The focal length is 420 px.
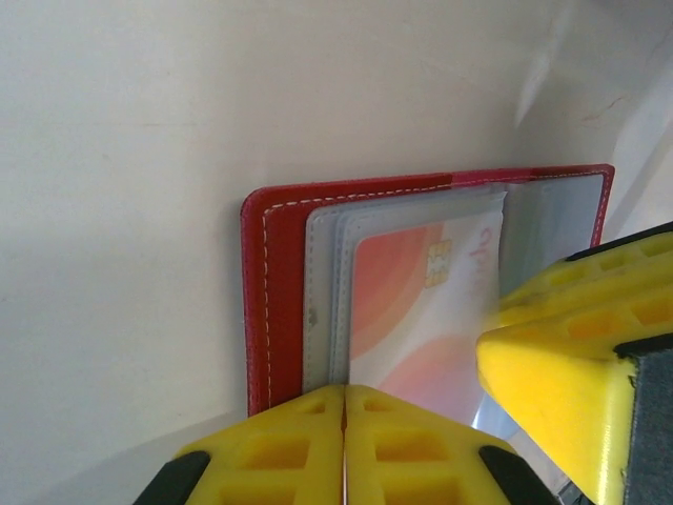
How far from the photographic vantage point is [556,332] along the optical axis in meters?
0.09

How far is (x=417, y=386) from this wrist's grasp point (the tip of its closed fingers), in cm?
2.6

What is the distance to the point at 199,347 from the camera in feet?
0.25

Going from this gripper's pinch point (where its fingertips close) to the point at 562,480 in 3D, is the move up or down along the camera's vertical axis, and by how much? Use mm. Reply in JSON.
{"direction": "down", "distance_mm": 109}

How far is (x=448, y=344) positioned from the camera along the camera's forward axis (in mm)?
113

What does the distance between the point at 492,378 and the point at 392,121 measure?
0.07 m

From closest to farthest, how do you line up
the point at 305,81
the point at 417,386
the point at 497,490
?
the point at 497,490
the point at 305,81
the point at 417,386

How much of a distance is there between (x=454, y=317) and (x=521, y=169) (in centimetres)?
5.2

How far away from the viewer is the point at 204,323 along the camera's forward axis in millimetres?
75

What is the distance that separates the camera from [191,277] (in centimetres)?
7.2

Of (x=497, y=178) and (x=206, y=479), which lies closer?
(x=206, y=479)

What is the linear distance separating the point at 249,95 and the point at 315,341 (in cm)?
4.8

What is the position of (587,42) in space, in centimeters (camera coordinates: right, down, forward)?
(8.4, -7.0, 13.7)

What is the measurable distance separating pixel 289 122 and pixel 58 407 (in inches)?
2.38

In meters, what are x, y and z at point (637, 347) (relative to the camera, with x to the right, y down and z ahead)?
(0.057, 0.018, 0.078)

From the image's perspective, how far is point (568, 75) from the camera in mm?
135

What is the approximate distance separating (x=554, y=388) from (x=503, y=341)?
0.02m

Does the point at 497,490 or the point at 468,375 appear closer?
the point at 497,490

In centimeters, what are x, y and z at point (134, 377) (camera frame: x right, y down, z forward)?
(-3.4, 2.1, 7.0)

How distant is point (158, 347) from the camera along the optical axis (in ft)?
0.23

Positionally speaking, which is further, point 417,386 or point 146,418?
point 417,386

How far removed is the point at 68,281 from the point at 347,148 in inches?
2.17

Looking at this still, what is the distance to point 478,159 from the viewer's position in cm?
11.5

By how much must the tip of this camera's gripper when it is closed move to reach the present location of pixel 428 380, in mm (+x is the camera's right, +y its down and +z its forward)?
(23, 0, 18)

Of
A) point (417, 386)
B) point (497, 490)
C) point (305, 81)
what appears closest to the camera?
point (497, 490)

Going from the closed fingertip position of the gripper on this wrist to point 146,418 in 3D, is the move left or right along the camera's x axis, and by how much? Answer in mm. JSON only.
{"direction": "left", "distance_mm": 36}

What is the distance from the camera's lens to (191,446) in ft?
0.22
